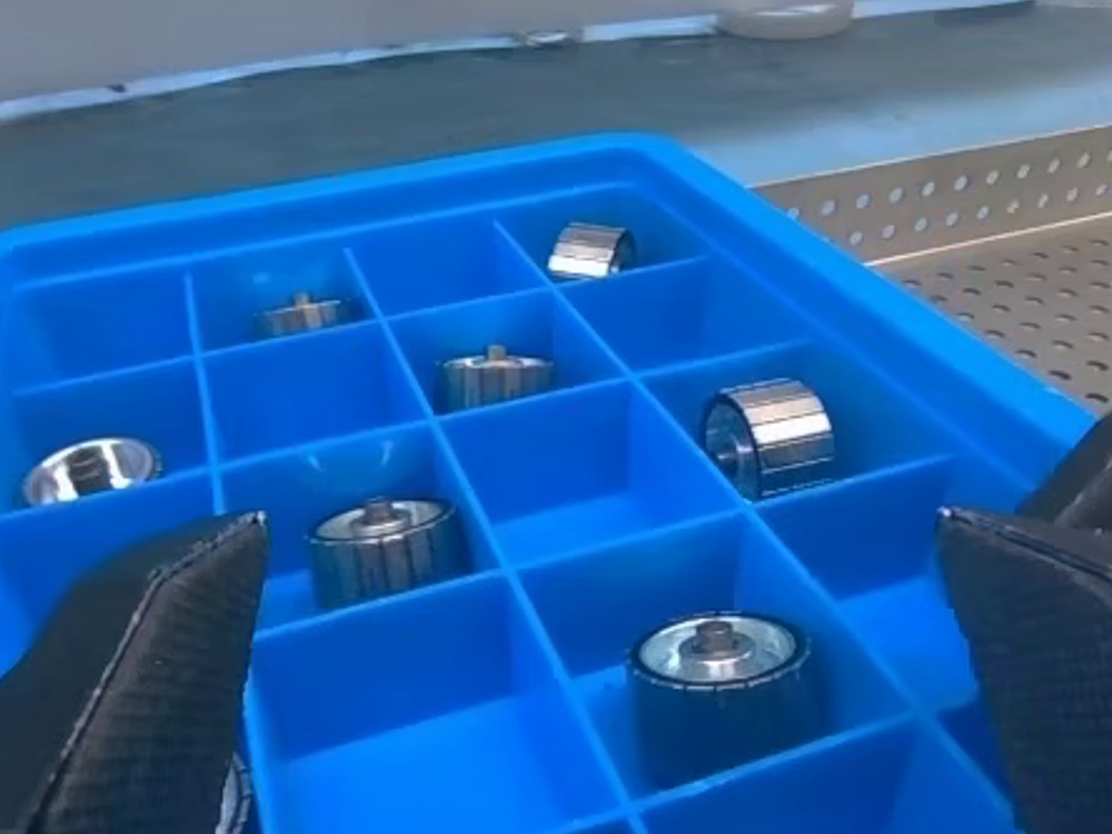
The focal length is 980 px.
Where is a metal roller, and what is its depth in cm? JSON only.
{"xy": [389, 547], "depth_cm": 21.2}
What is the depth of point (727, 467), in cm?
24.4
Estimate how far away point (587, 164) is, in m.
0.333
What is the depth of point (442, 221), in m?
0.324
